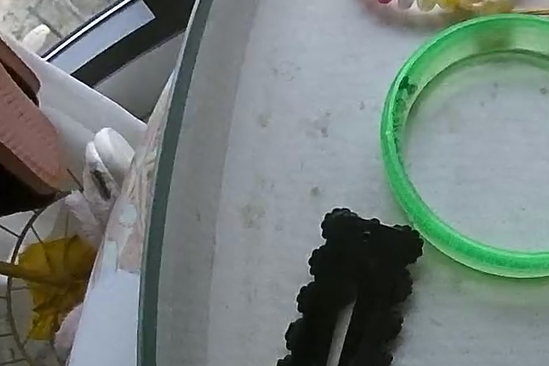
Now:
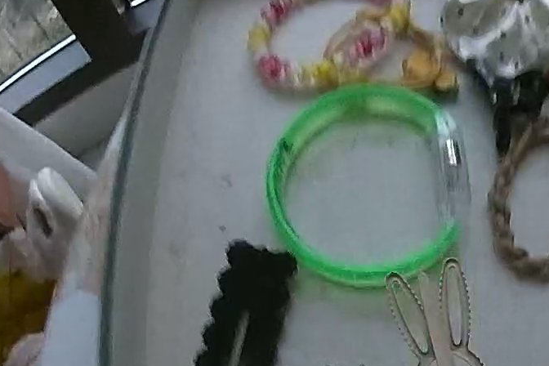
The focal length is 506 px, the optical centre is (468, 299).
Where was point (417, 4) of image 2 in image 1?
out of view
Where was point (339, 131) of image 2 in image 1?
[475, 72]
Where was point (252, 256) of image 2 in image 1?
[356, 230]
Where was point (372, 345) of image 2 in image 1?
[520, 358]
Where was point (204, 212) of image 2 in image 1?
[290, 169]
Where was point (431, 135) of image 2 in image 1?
out of view
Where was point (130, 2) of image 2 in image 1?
out of view
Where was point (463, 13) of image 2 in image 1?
out of view
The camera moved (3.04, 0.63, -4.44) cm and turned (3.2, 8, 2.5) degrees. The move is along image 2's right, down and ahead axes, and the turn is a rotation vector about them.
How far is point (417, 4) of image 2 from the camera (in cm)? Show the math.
Match in image 1: out of view, so can't triangulate
Estimated depth ≈ 20.7 cm
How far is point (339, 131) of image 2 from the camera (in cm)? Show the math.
Match in image 1: (475, 72)
Lens distortion: too large to triangulate
Estimated depth ≈ 18.8 cm
